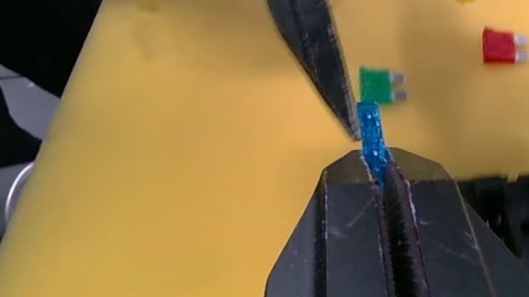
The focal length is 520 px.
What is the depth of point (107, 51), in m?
0.250
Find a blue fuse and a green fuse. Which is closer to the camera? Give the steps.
Blue fuse: at (371, 141), depth ≈ 10.0 cm
Green fuse: at (377, 86), depth ≈ 21.5 cm
Depths: 10.0 < 21.5
Closer to the camera: blue fuse
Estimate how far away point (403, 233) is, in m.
0.073
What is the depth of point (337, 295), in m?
0.061
